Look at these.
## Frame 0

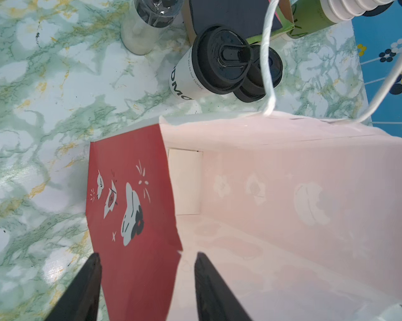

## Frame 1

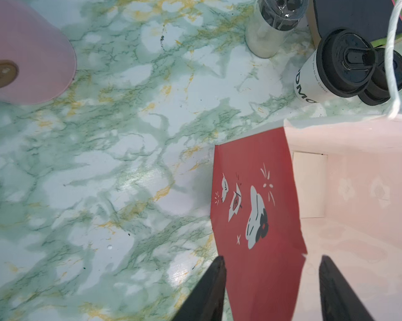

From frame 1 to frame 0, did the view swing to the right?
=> Yes.
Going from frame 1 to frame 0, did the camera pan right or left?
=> Right.
